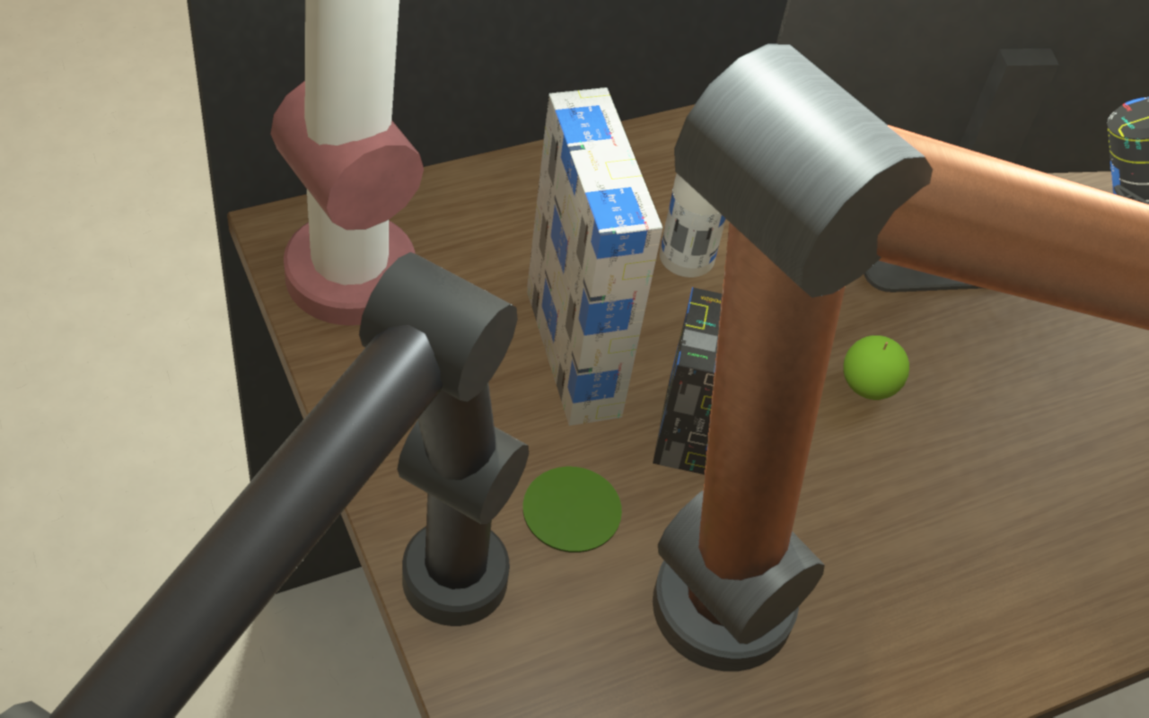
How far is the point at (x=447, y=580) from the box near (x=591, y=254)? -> ~0.31 metres
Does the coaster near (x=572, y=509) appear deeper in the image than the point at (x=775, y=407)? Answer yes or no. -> Yes.
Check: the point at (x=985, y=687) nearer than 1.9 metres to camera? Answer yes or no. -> Yes.
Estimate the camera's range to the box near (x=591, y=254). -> That's 1.30 metres.
